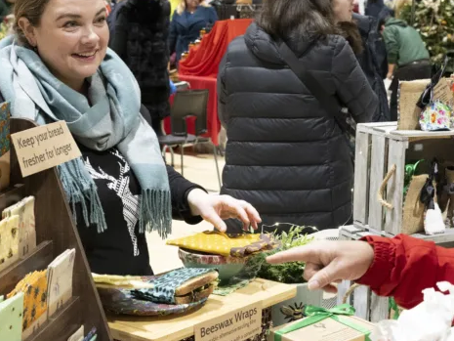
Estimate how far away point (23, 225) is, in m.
1.52
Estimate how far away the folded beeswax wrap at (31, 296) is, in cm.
145.7
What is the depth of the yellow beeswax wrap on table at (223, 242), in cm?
211.7
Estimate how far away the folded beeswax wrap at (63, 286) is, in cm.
156.2
